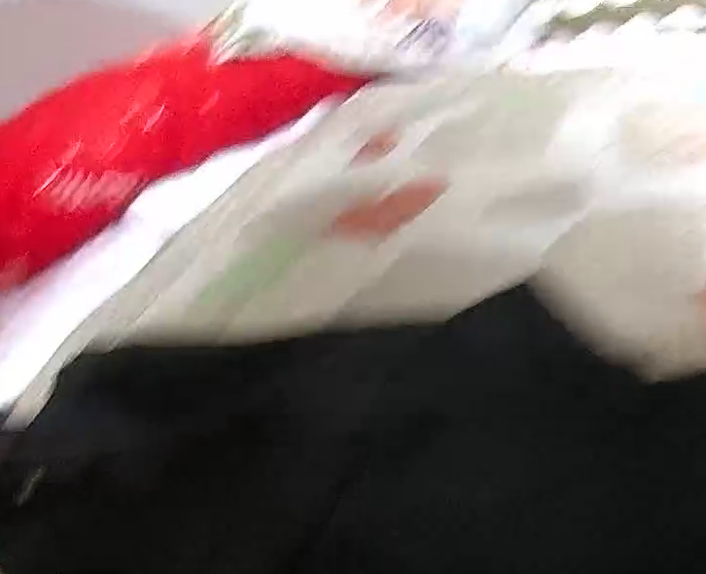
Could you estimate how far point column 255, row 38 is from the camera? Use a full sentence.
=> Along the camera's viewing axis, point column 255, row 38 is 0.786 metres out.
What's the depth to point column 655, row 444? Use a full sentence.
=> Point column 655, row 444 sits 0.164 metres from the camera.
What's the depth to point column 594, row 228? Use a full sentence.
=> The photo places point column 594, row 228 at a depth of 0.298 metres.
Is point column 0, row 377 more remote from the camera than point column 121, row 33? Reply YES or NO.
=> NO
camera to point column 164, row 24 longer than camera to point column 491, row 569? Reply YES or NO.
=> YES
